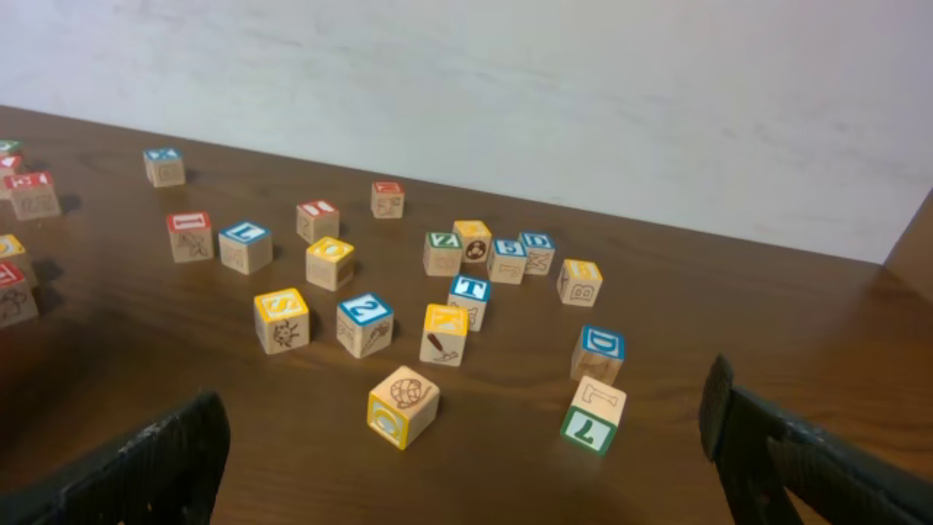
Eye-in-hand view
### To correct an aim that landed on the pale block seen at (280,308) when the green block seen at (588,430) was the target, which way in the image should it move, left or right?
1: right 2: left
1

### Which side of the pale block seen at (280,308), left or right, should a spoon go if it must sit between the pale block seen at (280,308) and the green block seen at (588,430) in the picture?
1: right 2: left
1

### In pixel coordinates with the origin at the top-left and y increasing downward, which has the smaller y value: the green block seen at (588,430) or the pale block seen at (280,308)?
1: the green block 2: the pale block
2

